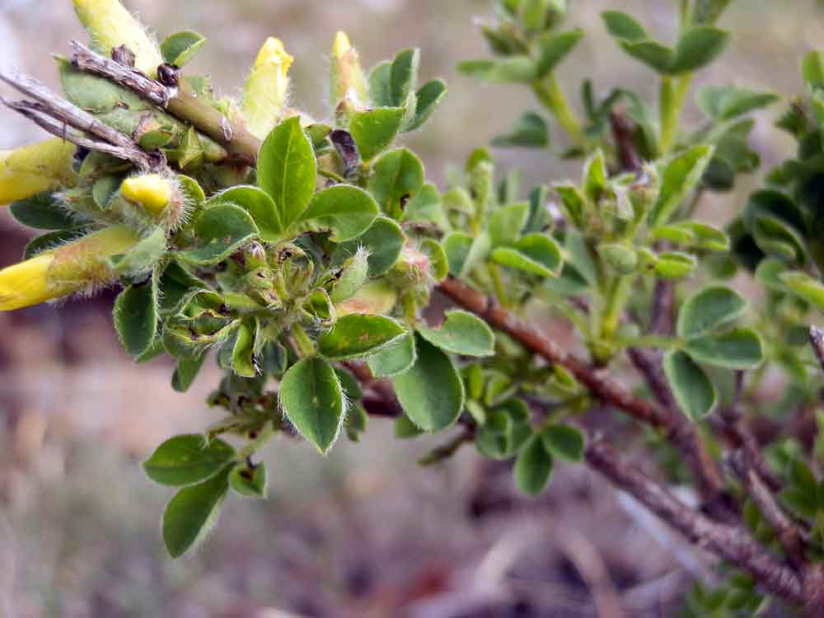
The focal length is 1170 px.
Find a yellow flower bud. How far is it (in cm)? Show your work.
Pixel: (267, 88)
Edge pixels: (257, 137), (277, 39)
Size in pixels = sqrt((277 - 257)**2 + (137 - 39)**2) = 100 px
Physical size ~ 1.3 cm
Depth = focal length * physical size / size in pixels = 1170 * 1.3 / 100 = 15.2 cm
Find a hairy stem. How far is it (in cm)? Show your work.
Pixel: (559, 107)
Edge pixels: (540, 79), (582, 145)
Size in pixels = sqrt((582 - 540)**2 + (145 - 79)**2) = 78 px
Physical size ~ 1.4 cm
Depth = focal length * physical size / size in pixels = 1170 * 1.4 / 78 = 21.0 cm
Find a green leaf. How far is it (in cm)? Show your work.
Pixel: (287, 169)
Edge pixels: (286, 120), (290, 224)
Size in pixels = sqrt((290 - 286)**2 + (224 - 120)**2) = 104 px
Physical size ~ 1.2 cm
Depth = focal length * physical size / size in pixels = 1170 * 1.2 / 104 = 13.5 cm
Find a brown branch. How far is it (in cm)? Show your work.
Pixel: (603, 391)
Edge pixels: (450, 278), (727, 505)
Size in pixels = sqrt((727 - 450)**2 + (505 - 278)**2) = 358 px
Physical size ~ 5.7 cm
Depth = focal length * physical size / size in pixels = 1170 * 5.7 / 358 = 18.6 cm
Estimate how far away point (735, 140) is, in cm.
19.8
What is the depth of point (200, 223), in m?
0.139
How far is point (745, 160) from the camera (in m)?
0.199
